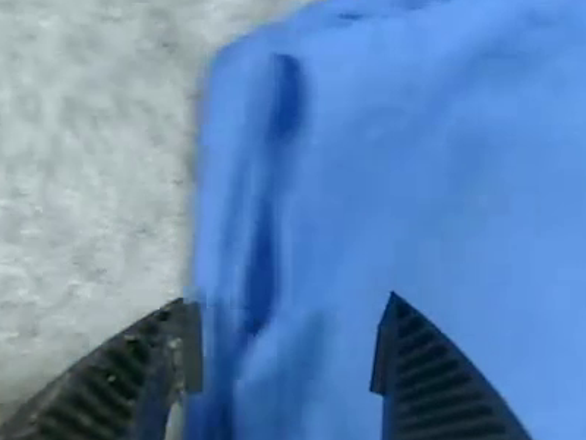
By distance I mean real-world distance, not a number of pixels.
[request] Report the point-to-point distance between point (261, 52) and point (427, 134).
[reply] Just about 34 millimetres.
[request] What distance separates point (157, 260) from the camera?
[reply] I'd estimate 131 millimetres.
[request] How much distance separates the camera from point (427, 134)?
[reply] Maybe 123 millimetres.
